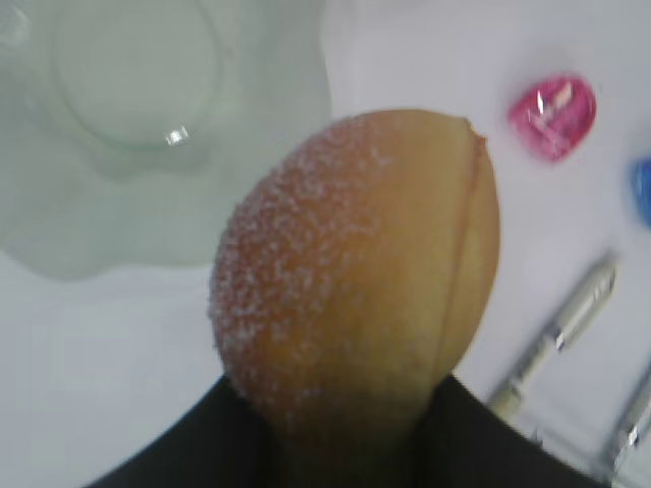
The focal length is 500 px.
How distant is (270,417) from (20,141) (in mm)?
245

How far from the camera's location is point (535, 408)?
0.29 meters

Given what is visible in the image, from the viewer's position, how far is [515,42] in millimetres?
277

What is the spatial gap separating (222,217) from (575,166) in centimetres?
20.0

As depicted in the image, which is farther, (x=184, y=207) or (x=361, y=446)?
(x=184, y=207)

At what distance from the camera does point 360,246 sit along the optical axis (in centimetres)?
7.9

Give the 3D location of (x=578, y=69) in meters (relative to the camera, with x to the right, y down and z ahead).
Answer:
(0.139, -0.087, 0.278)

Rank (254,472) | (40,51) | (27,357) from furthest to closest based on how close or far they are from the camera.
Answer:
(27,357)
(40,51)
(254,472)

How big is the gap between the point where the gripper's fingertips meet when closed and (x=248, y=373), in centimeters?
4.2

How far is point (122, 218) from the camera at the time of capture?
0.927ft

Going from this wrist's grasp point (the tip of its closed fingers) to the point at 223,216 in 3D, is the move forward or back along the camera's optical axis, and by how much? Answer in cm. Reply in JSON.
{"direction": "forward", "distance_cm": 16.2}

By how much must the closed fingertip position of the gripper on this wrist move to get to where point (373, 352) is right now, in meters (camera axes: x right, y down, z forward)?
(0.005, -0.012, -0.043)

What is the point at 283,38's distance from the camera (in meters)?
0.27

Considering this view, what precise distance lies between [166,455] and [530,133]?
0.26 m

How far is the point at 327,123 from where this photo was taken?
0.916 feet

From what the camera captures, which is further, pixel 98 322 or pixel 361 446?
pixel 98 322

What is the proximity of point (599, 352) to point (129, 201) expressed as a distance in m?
0.28

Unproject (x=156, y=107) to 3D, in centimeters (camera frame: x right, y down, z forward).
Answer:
(-9.3, -6.6, 27.5)

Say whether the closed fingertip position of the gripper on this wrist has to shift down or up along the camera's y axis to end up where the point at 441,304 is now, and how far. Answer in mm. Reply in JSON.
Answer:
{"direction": "up", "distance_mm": 19}

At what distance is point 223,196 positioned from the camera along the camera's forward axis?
0.28 m

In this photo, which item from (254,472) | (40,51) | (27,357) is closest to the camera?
(254,472)

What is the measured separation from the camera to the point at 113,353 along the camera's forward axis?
0.29 meters

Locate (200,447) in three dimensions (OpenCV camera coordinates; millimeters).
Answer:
(-17, 31, 70)

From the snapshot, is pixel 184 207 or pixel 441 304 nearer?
pixel 441 304

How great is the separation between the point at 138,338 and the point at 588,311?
0.832ft

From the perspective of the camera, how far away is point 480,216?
0.289ft
